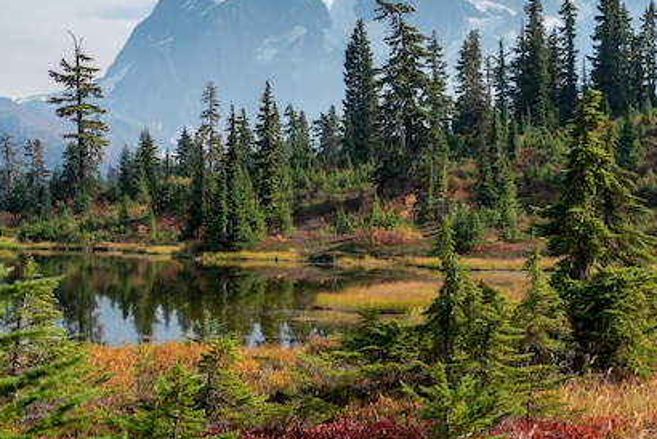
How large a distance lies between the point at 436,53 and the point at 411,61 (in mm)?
8623

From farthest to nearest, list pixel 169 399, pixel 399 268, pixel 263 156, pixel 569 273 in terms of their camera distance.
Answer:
pixel 263 156 → pixel 399 268 → pixel 569 273 → pixel 169 399

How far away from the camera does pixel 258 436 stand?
1037 cm

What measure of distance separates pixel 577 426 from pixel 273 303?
26.7 metres

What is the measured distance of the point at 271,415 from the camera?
36.2ft

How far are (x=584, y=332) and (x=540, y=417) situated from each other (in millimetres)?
4225

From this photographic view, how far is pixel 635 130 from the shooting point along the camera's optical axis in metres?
65.3

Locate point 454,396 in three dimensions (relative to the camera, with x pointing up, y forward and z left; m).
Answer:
(-1.09, 4.40, -0.78)

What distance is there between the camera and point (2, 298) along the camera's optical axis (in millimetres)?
2982

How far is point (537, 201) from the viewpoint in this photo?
6673cm

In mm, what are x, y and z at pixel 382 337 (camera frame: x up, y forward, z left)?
(-2109, 12727, -967)

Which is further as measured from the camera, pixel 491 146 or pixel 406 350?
pixel 491 146

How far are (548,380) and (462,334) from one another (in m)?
1.71

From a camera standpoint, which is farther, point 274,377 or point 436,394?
point 274,377

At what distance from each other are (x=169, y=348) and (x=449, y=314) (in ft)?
47.4

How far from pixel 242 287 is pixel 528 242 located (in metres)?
23.8

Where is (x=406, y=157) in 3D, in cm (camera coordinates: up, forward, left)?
(630, 7151, -794)

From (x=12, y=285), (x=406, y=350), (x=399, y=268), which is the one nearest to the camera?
(x=12, y=285)

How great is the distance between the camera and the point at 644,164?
6364 cm

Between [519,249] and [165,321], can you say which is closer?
[165,321]

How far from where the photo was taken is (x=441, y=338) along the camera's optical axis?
11.0 metres

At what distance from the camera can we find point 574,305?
46.5ft

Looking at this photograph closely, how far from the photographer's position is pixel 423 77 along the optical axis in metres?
71.6
